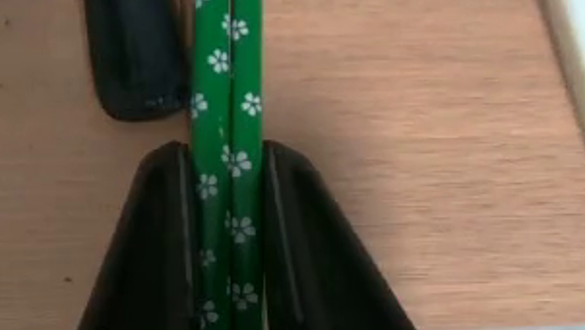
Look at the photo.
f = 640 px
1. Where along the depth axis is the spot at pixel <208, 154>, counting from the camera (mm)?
134 millimeters.
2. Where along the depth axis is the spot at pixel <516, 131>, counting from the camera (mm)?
198 millimeters.
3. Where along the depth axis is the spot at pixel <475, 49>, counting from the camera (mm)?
199 millimeters.
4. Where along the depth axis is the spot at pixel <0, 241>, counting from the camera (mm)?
156 millimeters.
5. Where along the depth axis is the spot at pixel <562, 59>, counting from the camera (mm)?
203 millimeters.
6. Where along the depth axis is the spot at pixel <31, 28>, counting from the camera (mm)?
168 millimeters.
